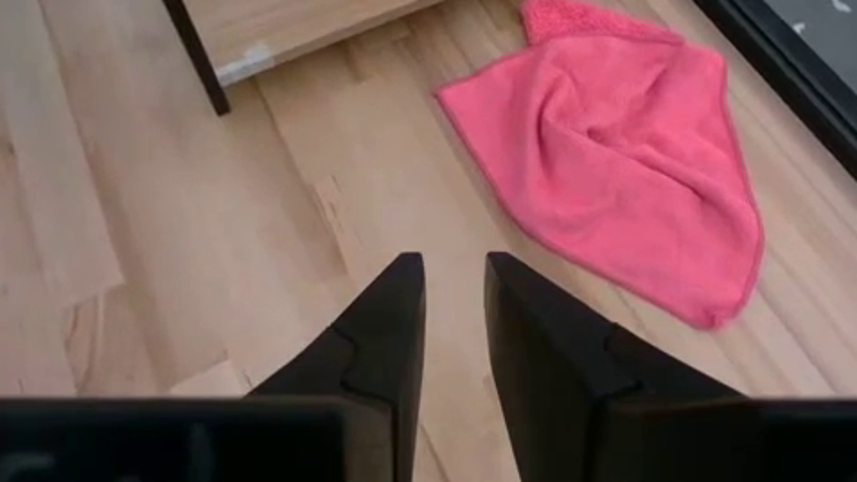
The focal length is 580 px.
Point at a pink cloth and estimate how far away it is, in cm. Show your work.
Pixel: (593, 119)
Edges: (481, 70), (759, 218)
Size in the image = √((759 − 481)² + (218 − 70)²) = 315 px
True size ≈ 23.5 cm
Depth = focal length × true size / size in the image = 580 × 23.5 / 315 = 43.3 cm
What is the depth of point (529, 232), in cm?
42.3
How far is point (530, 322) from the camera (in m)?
0.081
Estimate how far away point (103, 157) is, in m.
0.436
